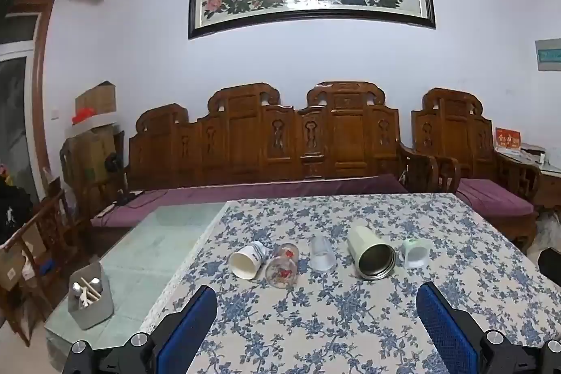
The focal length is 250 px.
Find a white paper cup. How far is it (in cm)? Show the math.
Location: (247, 259)
Edges: (237, 250), (260, 268)
Apparent size = √((260 - 237)² + (268 - 250)²) = 29 px
True size ≈ 6.5 cm
Distance from the camera = focal length × true size / apparent size = 250 × 6.5 / 29 = 56.0 cm
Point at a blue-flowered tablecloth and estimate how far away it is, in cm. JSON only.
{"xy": [338, 326], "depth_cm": 42.3}
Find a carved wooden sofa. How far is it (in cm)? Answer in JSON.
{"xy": [277, 143], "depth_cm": 158.9}
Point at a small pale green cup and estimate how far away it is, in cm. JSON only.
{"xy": [416, 253], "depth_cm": 54.8}
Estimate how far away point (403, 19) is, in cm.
126.7
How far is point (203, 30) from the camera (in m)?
1.30
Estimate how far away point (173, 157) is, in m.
1.61
